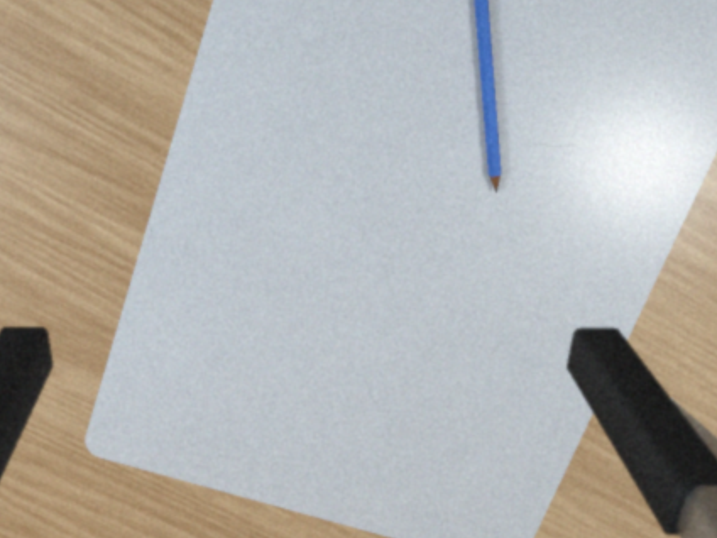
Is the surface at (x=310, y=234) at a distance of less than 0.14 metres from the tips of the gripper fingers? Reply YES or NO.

NO

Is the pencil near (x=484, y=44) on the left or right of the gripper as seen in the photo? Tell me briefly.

The pencil near (x=484, y=44) lies to the gripper's right.

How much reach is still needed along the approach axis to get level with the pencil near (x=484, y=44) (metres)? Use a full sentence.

Only counting the approach direction, the pencil near (x=484, y=44) is forward of the fingertip plane by 0.300 metres.

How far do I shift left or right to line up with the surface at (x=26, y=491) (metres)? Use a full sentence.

Relative to the jaws, the side-to-side position of the surface at (x=26, y=491) is 0.160 metres left.

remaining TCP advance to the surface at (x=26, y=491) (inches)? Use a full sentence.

To be level with the surface at (x=26, y=491), the gripper must still advance 10.0 inches.

